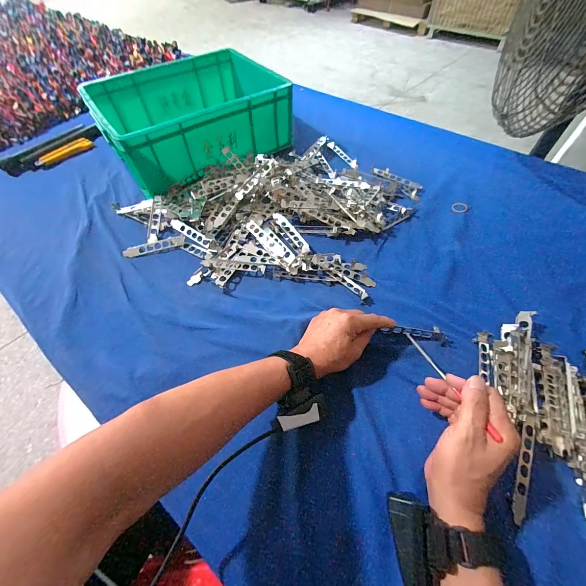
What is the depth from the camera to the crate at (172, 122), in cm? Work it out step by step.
Edge pixels: (109, 143), (292, 83)
True size across the line of sight ≈ 48.1 cm
Size in the image = sqrt((292 - 109)^2 + (143 - 83)^2) = 193 px
Focal length ≈ 270 px
Depth = focal length * true size / size in the image = 270 * 48.1 / 193 = 67.3 cm
